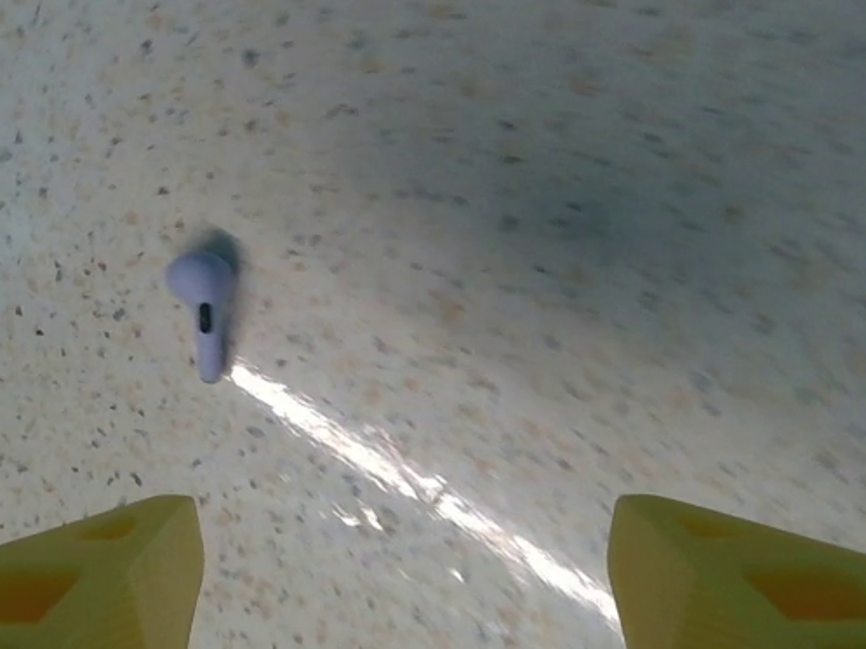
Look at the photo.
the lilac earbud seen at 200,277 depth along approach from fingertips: 76mm
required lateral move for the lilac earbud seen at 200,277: Left
